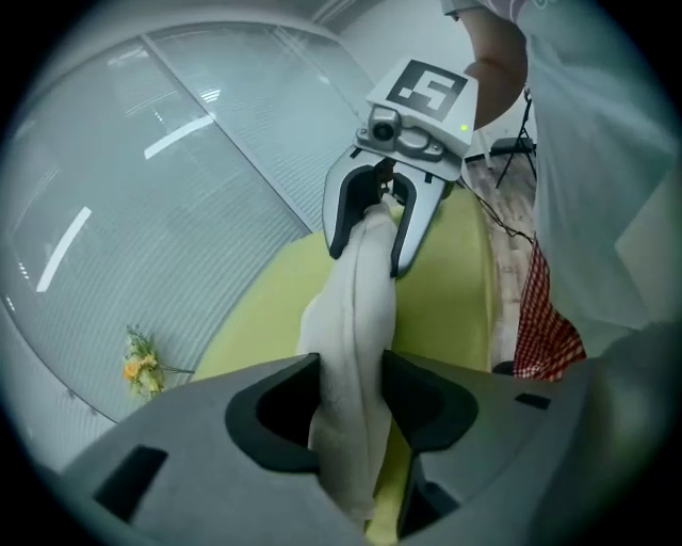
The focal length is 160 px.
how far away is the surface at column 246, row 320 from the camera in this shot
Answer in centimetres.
Roughly 34.1 cm from the viewpoint.

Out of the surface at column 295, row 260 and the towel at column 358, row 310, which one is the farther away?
The surface at column 295, row 260, it's more distant.

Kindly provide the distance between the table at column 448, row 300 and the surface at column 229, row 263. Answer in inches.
About 23.5 in apart.

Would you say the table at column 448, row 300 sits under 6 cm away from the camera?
no

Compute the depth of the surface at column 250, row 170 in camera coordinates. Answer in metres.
Approximately 0.504 m.

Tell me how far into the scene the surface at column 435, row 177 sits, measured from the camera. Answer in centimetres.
Approximately 12.0 cm.

